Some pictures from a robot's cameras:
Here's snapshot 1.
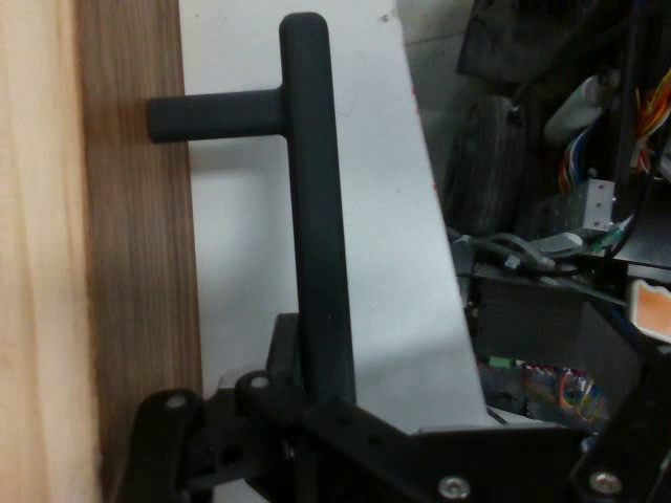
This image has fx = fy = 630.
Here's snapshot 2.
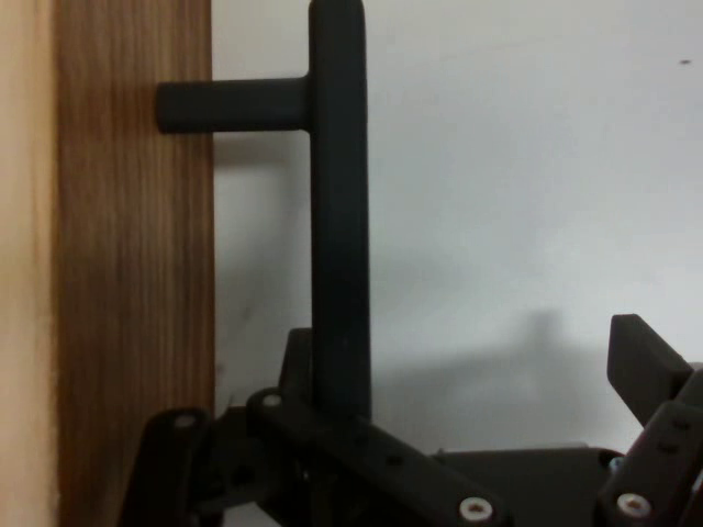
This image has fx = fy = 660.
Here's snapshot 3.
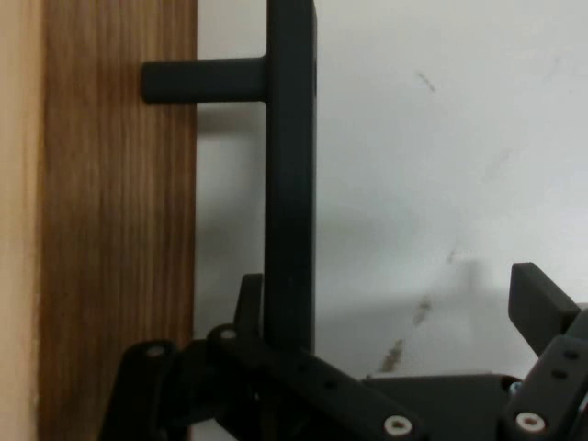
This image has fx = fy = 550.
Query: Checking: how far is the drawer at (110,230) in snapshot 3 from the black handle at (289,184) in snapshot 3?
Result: about 2.1 in
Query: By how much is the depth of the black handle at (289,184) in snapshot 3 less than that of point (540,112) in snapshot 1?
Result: 19.1 in
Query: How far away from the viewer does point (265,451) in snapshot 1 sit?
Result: about 5.1 in
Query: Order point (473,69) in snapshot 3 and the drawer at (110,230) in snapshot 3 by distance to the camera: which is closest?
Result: the drawer at (110,230) in snapshot 3
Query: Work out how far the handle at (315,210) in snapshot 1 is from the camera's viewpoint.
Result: about 6.9 in
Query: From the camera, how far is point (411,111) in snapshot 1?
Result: about 9.9 in
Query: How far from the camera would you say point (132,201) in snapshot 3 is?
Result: about 6.8 in
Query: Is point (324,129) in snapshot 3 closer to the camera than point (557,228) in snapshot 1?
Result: yes
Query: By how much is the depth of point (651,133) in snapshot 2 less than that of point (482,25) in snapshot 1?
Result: 17.1 in
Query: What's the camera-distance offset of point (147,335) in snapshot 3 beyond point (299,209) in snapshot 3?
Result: about 1.0 in
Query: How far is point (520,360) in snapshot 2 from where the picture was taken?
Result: about 8.9 in
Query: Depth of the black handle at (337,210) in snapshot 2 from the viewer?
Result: about 5.5 in
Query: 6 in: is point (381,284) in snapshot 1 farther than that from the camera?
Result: yes
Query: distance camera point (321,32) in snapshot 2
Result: about 5.7 in
